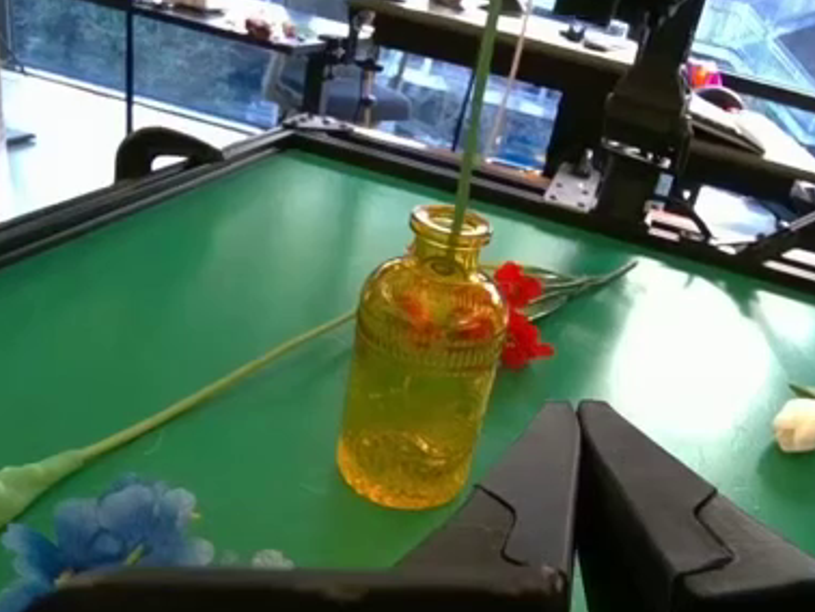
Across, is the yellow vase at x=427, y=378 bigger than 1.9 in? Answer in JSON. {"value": true}
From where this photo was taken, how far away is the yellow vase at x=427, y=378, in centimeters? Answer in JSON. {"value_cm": 29.9}
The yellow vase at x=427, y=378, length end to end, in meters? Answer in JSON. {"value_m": 0.142}
